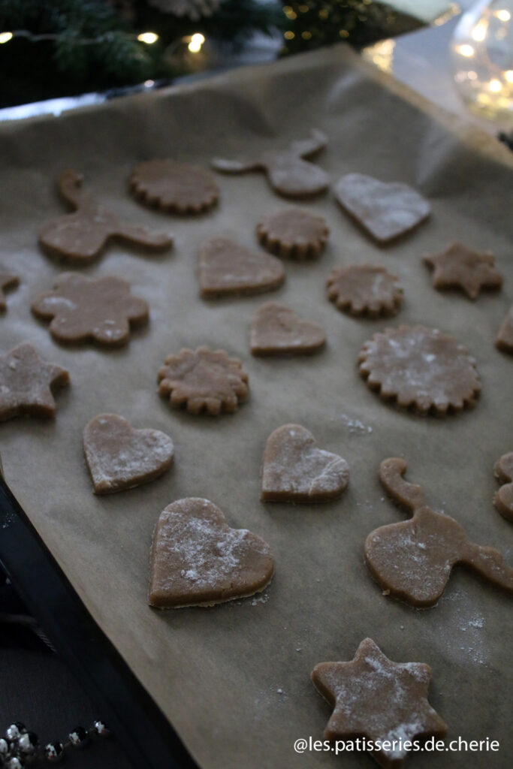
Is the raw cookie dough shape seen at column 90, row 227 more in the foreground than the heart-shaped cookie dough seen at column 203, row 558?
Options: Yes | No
No
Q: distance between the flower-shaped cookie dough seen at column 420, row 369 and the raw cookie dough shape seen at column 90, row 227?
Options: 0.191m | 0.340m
0.191m
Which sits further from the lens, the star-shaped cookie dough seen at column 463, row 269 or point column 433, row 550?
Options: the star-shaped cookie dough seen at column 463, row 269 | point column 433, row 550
the star-shaped cookie dough seen at column 463, row 269
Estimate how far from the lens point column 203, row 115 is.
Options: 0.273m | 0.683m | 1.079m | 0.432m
0.683m
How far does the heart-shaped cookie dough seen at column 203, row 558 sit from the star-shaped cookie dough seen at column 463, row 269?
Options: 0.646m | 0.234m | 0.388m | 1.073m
0.234m
